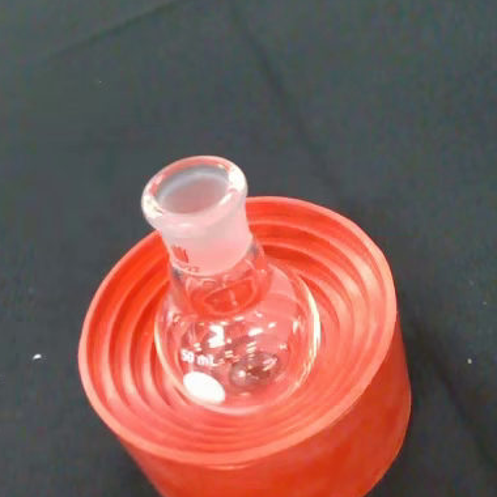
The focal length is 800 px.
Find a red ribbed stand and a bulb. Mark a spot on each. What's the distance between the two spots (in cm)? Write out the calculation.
Red ribbed stand: pixel (277, 470), depth ≈ 20.9 cm
Bulb: pixel (237, 323), depth ≈ 22.1 cm
Offset across the image ≈ 3.9 cm
Depth offset = 22.1 - 20.9 = 1.2 cm
Total distance = √(offset across the image² + depth offset²) = √(3.9² + 1.2²) = 4.1 cm
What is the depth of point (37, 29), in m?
0.46
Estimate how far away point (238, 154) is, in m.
0.35
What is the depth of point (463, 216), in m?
0.30
